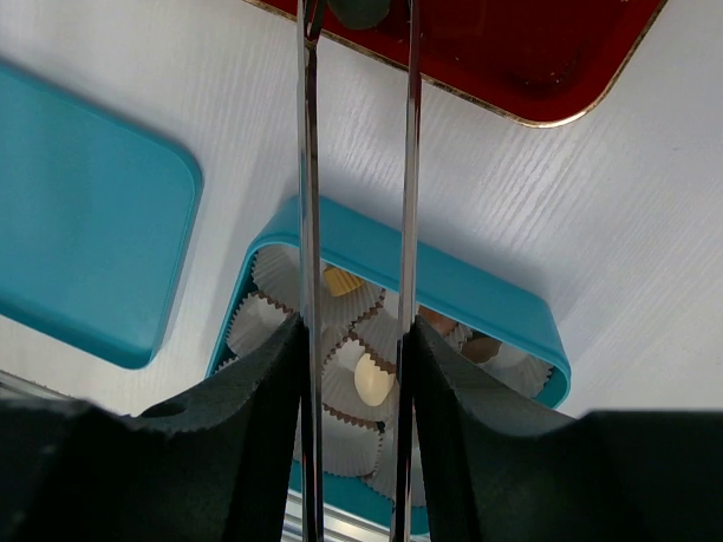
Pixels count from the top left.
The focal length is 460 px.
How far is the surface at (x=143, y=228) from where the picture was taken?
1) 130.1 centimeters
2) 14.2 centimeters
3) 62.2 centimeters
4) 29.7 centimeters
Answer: 4
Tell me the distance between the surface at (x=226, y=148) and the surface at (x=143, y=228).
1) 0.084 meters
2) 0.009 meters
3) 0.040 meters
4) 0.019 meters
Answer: 1
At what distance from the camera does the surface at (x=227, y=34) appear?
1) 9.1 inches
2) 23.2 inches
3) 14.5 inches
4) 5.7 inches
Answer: 1
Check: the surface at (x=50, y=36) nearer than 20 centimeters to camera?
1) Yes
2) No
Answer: 2
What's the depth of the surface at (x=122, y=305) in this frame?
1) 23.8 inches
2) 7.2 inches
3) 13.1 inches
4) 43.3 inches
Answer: 3
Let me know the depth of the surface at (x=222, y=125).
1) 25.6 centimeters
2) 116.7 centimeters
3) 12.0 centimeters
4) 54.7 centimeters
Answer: 1
